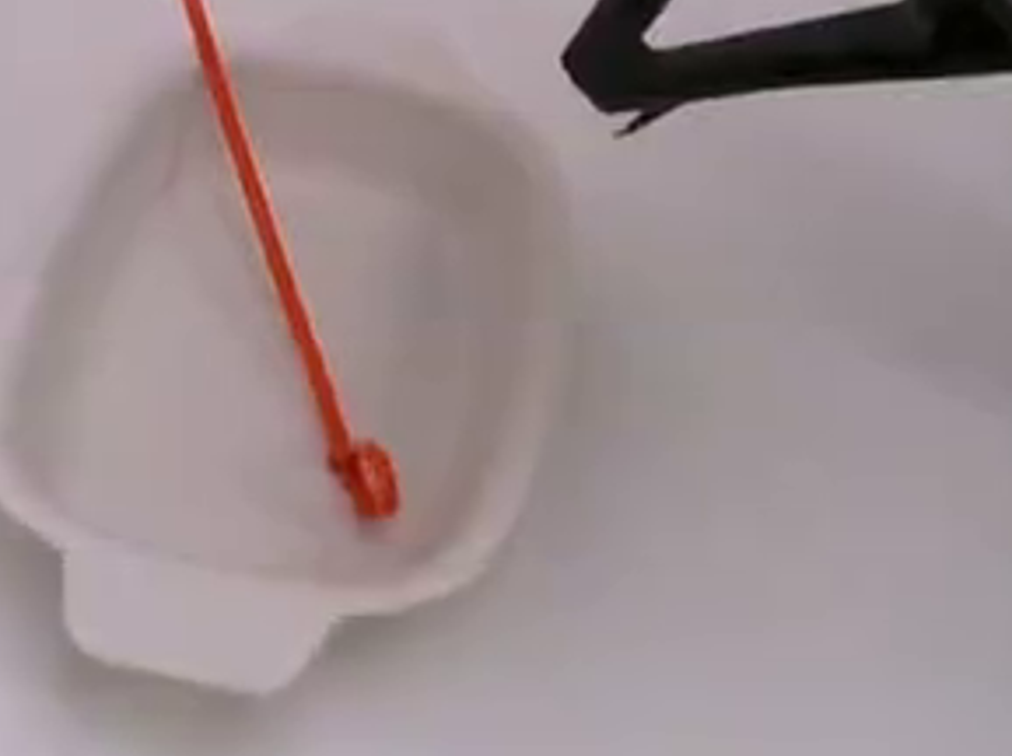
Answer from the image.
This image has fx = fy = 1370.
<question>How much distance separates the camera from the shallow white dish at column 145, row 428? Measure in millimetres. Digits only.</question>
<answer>382</answer>
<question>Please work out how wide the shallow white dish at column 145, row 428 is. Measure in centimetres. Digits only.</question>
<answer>14.6</answer>
